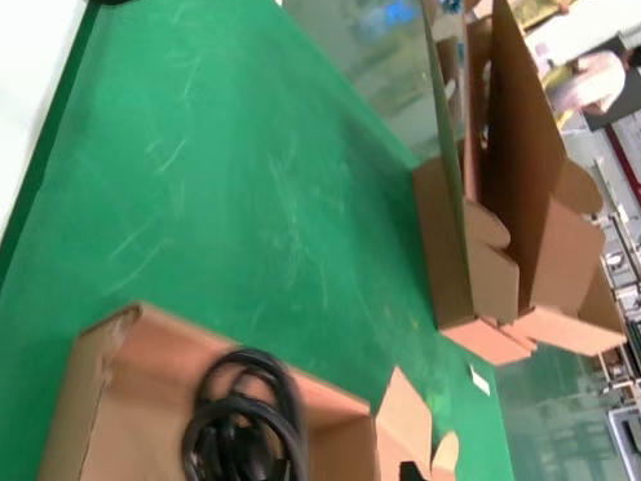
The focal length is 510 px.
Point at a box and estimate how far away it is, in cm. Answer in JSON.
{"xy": [498, 185], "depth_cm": 57.2}
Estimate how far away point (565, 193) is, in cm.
38.1
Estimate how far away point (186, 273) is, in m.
0.31
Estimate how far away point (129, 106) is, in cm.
31.7
